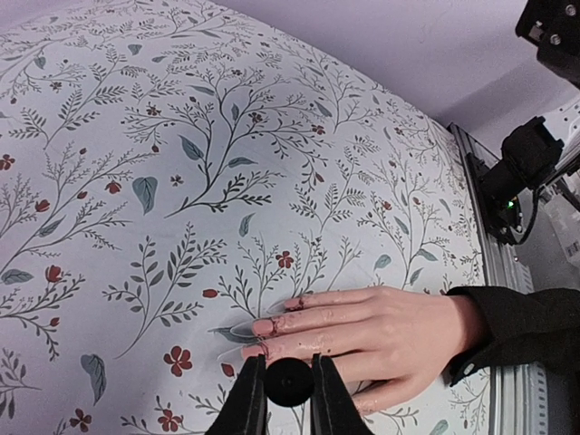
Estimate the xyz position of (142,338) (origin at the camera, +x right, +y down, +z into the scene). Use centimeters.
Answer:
(-8.3, 7.2, 15.3)

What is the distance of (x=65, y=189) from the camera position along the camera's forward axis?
7.15 inches

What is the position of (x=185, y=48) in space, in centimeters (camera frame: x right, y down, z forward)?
(-13.2, -21.3, 34.7)

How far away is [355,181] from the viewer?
1.027ft

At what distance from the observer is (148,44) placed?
0.324m

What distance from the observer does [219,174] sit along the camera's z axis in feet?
0.809

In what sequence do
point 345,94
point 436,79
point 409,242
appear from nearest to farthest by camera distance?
point 409,242 → point 345,94 → point 436,79

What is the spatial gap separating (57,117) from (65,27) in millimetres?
207

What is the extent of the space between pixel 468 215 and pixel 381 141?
0.160m

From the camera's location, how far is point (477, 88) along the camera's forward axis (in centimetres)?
52.6

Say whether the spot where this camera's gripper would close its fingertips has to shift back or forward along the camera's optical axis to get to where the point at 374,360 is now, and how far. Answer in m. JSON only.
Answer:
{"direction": "forward", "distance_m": 0.074}

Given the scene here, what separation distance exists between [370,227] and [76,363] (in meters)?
0.257

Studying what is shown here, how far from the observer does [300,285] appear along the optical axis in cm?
21.6

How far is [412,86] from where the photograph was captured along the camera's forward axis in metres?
0.559

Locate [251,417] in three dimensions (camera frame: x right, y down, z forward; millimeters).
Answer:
(-8, 47, 60)

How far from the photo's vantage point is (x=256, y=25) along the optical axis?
0.478 metres

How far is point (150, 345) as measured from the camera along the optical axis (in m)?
0.153

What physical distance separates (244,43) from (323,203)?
0.299 m

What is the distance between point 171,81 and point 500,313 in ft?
1.249

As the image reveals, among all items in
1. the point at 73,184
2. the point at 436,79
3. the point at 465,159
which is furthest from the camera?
the point at 436,79

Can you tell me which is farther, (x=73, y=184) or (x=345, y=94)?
(x=345, y=94)

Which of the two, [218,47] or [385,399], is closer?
[385,399]

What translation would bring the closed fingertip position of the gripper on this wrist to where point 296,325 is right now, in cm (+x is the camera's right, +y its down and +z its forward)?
(0.5, 1.5, 8.1)

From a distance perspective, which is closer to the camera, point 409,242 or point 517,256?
point 409,242

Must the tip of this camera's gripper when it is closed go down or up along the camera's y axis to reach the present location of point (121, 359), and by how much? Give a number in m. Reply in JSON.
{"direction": "down", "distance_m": 0.029}

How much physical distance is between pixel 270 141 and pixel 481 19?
19.79 inches

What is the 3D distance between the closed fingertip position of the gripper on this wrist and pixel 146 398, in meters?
0.099
